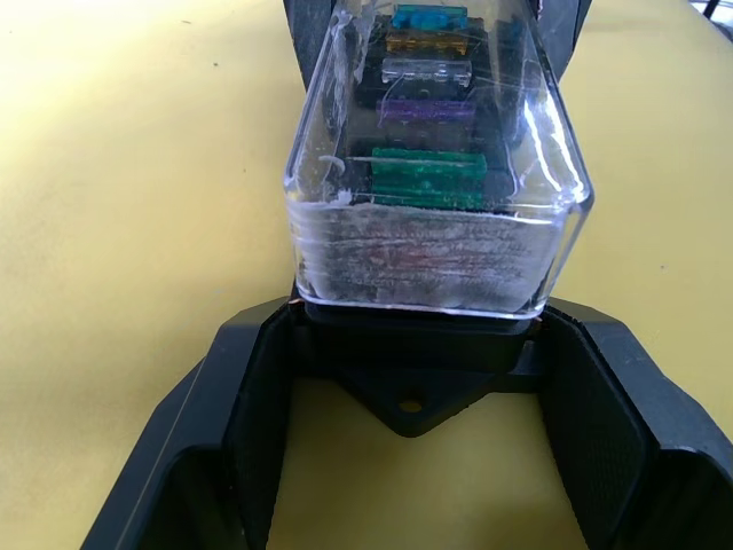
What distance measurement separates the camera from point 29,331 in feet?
0.332

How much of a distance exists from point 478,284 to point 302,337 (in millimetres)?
32

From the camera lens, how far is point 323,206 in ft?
0.221

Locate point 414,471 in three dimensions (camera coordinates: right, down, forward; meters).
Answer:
(0.009, 0.039, 0.085)

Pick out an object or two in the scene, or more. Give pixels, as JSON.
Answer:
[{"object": "clear cover", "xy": [435, 149]}]

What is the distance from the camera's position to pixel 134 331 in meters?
0.101

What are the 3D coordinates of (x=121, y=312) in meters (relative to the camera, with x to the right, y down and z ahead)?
(-0.058, 0.010, 0.105)

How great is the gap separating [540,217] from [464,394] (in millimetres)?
33

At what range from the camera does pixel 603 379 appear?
0.215 feet

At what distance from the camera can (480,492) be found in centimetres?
8.3

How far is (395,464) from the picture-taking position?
0.281 feet

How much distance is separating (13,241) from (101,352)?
0.165ft

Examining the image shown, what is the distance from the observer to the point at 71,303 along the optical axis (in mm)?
107

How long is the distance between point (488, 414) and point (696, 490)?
3.8 centimetres

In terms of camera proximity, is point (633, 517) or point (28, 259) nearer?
point (633, 517)

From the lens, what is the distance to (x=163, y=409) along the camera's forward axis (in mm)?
63

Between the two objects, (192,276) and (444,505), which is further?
(192,276)
